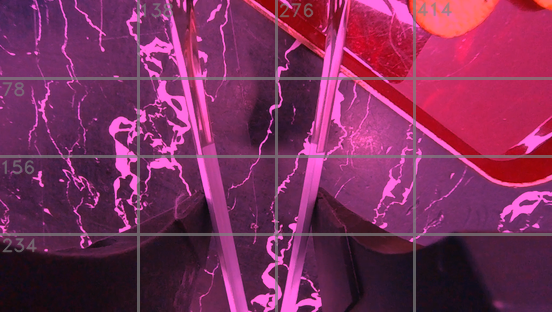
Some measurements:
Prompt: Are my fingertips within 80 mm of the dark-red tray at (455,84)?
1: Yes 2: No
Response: 2

